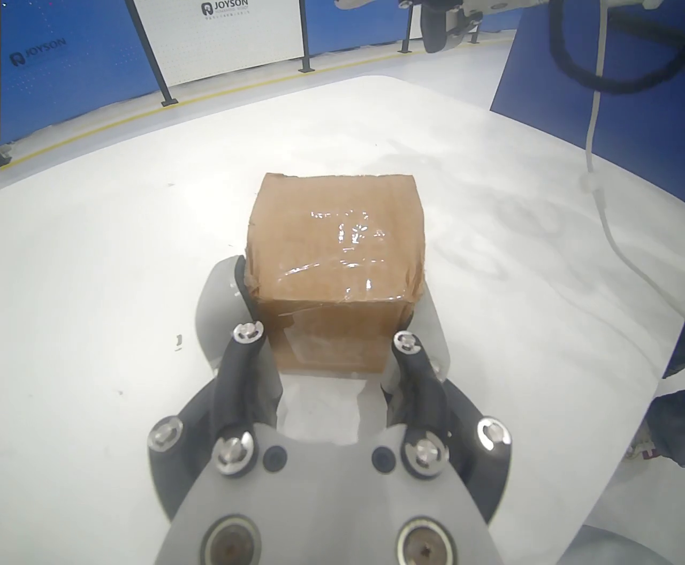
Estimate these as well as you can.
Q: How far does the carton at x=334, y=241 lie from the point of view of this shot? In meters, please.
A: 0.11
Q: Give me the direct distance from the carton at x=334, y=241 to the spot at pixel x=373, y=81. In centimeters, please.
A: 55
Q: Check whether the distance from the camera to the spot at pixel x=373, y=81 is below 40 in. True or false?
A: True
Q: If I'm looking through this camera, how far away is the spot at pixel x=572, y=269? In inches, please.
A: 8
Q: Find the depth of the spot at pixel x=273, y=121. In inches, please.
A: 15
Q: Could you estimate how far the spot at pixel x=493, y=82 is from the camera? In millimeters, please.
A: 2492
